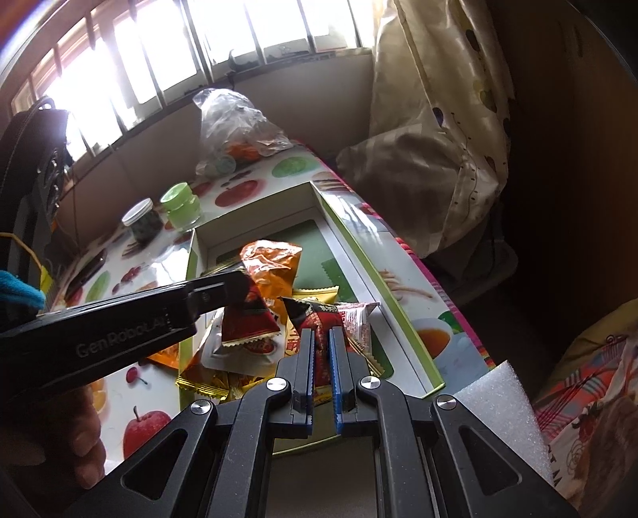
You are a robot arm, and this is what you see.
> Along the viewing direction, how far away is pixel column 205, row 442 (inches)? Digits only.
2.0
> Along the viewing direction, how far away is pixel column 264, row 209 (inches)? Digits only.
10.6
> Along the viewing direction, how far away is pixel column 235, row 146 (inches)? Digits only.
17.8
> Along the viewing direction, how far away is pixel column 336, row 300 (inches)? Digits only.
7.4
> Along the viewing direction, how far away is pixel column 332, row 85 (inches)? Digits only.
20.4
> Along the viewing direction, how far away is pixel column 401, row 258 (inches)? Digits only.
8.1
